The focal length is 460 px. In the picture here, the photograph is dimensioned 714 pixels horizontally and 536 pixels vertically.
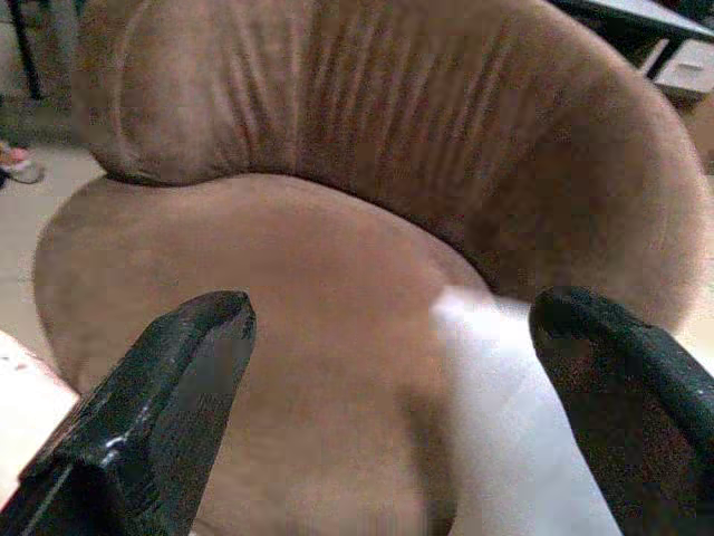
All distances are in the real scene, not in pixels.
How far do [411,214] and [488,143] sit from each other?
0.177m

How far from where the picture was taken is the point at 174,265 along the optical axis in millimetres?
561

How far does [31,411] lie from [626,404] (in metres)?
0.543

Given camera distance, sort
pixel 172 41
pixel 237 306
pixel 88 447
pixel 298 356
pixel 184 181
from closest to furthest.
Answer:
pixel 88 447 < pixel 237 306 < pixel 298 356 < pixel 172 41 < pixel 184 181

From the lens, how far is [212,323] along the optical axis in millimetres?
80

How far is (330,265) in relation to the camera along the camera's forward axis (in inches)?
24.95

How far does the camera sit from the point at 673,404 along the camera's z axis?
63 millimetres

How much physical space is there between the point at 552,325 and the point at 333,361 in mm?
445

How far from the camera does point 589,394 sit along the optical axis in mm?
83

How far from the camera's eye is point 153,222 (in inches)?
24.29

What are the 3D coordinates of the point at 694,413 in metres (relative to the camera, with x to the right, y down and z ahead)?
(0.044, 0.019, 0.061)

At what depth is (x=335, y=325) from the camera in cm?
55.7

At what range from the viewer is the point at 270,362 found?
19.78 inches

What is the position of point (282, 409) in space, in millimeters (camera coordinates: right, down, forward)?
(-82, 146, 478)

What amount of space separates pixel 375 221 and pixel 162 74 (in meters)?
0.376

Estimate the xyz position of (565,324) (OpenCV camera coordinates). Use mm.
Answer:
(40, 11, 90)

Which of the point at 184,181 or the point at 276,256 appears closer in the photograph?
the point at 276,256

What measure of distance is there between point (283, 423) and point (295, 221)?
32.1 centimetres

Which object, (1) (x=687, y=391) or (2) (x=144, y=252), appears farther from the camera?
(2) (x=144, y=252)

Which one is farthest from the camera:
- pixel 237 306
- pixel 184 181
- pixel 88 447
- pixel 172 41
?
pixel 184 181

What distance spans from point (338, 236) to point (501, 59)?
0.360 m

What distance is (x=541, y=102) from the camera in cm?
67.0
